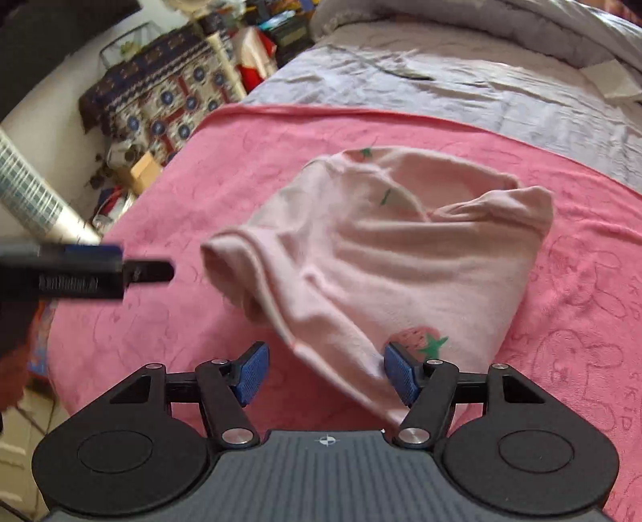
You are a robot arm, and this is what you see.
[request] What distance separates the surface at (333, 107) from the camera, in cm?
[reply] 37.3 centimetres
[request] What distance separates the surface at (417, 268) from the camera, in cm?
[reply] 15.7 centimetres
[request] What distance separates the surface at (348, 373) from the camera, in cm?
[reply] 13.2 centimetres
[request] What distance separates the surface at (419, 57) from the camera, in cm?
[reply] 46.1 centimetres
[request] What distance separates the surface at (557, 307) from the camera, in cm?
[reply] 19.2 centimetres
[request] What distance separates the surface at (281, 106) from the camera, in cm?
[reply] 38.8 centimetres
[request] So how far is the surface at (281, 106) from the surface at (557, 307), in cm?
[reply] 42.4 centimetres
[request] How far away does the surface at (450, 166) sit from the point where this was shot, in cm?
[reply] 18.1 centimetres
